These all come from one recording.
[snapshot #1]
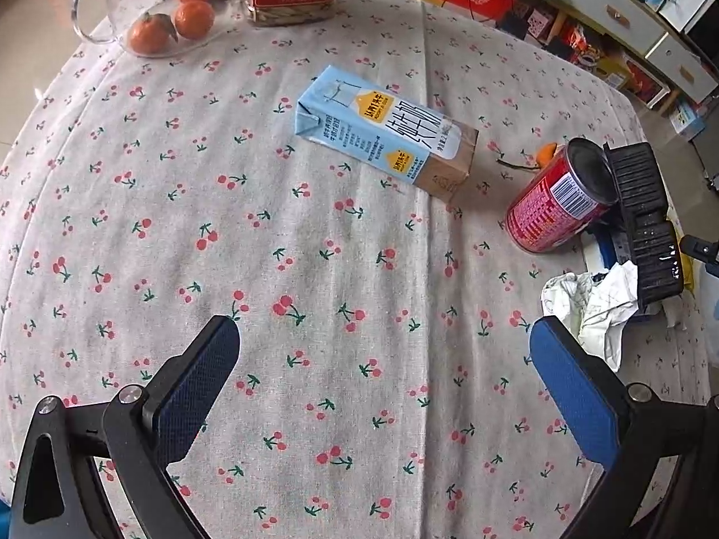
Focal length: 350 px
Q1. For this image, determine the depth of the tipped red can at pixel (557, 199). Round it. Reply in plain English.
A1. The tipped red can at pixel (557, 199) appears at a camera distance of 0.20m.

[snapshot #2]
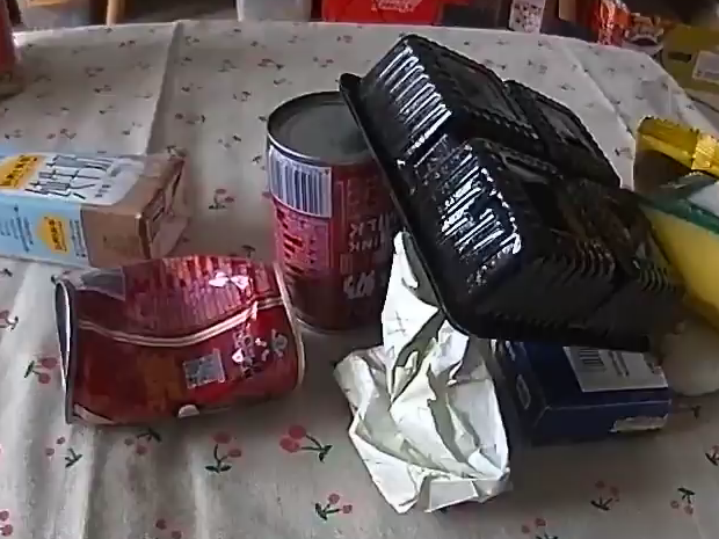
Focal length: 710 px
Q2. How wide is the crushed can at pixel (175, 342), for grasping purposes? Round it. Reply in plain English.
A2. The crushed can at pixel (175, 342) has a width of 0.08m.

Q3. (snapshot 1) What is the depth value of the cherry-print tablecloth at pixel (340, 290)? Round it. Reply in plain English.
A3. The estimated depth of the cherry-print tablecloth at pixel (340, 290) from the camera is 0.20m.

